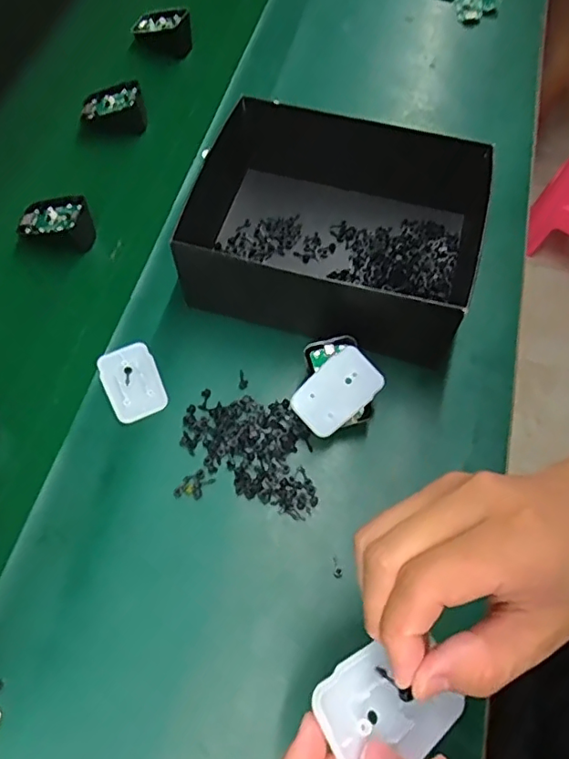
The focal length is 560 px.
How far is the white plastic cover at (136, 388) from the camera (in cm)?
47.0
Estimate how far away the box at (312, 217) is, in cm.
49.9
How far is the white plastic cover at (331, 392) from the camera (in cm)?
43.6
